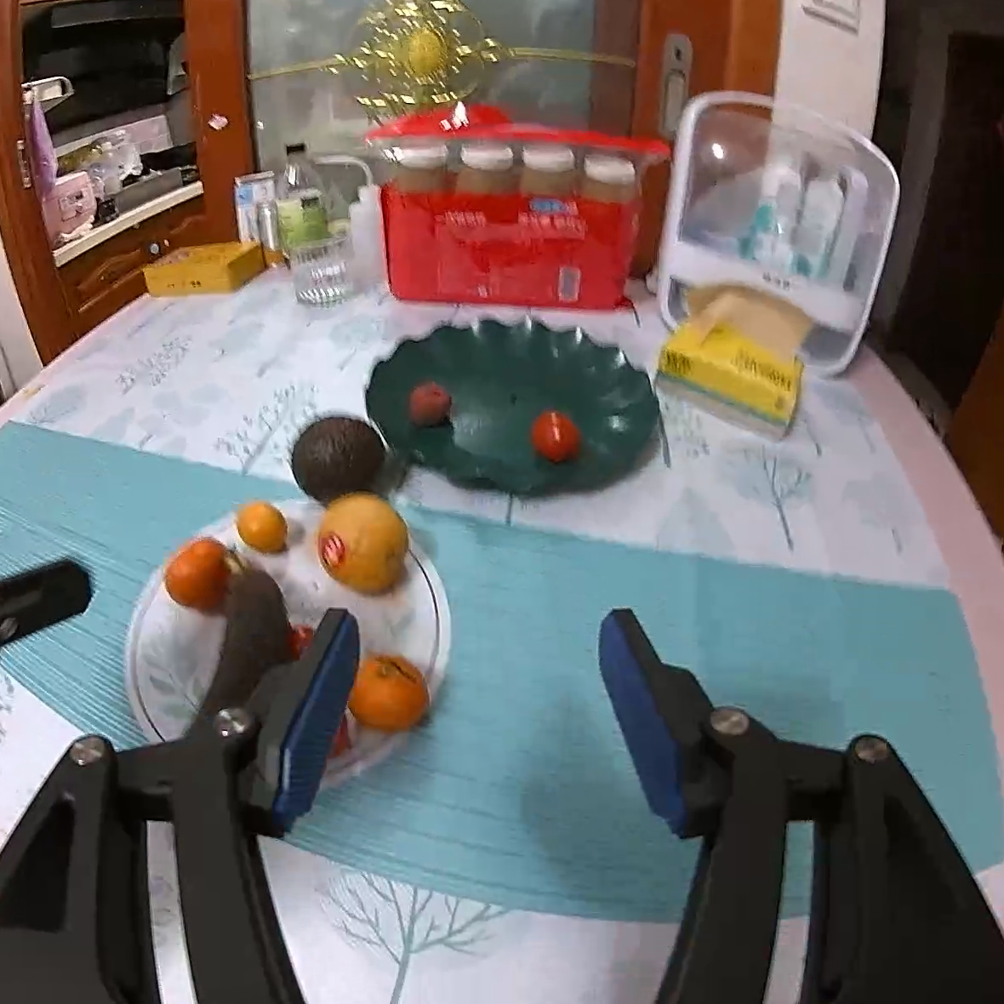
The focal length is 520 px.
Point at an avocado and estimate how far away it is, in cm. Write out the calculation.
Location: (339, 458)
Opposite edges: (291, 468), (386, 445)
Apparent span = sqrt((386 - 291)**2 + (468 - 445)**2) = 98 px
Physical span ~ 6.5 cm
Distance = focal length * physical span / apparent span = 520 * 6.5 / 98 = 34.5 cm
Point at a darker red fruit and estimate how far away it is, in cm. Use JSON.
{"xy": [430, 402], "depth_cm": 40.0}
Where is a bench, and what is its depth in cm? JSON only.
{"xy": [775, 511], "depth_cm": 35.5}
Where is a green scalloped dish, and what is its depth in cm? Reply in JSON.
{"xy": [605, 401], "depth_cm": 44.0}
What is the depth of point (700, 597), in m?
0.300
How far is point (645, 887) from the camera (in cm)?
17.7
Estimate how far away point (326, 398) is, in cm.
45.2
